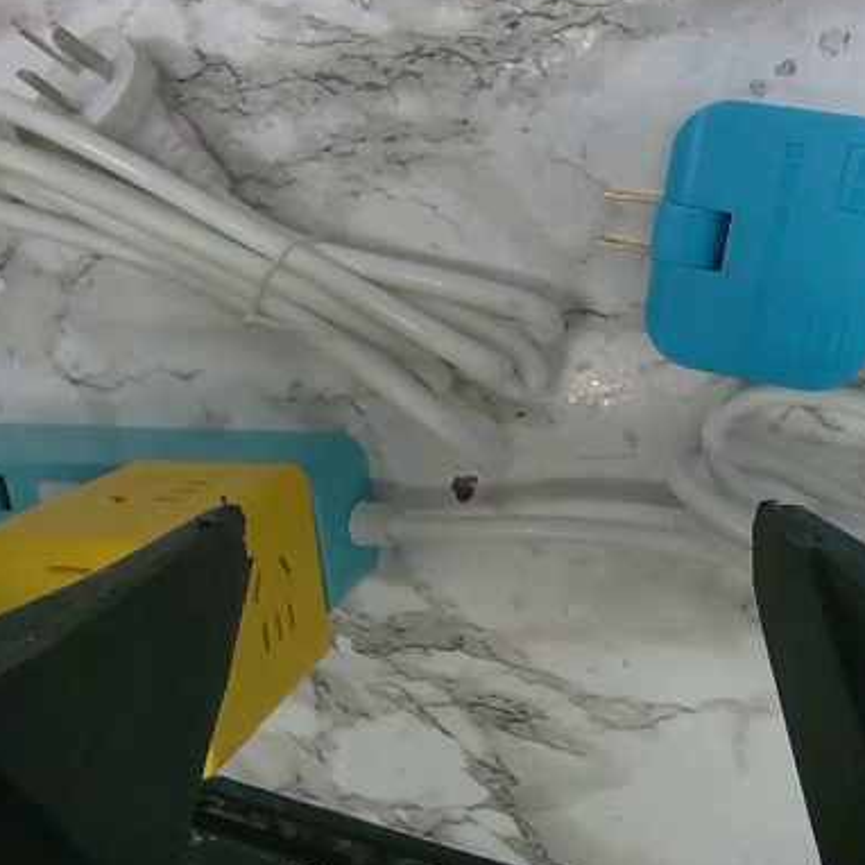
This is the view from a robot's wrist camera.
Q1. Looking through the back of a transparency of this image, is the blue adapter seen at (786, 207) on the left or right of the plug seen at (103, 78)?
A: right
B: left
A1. B

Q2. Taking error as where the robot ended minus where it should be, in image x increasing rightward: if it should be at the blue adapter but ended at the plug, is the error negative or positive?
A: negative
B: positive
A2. A

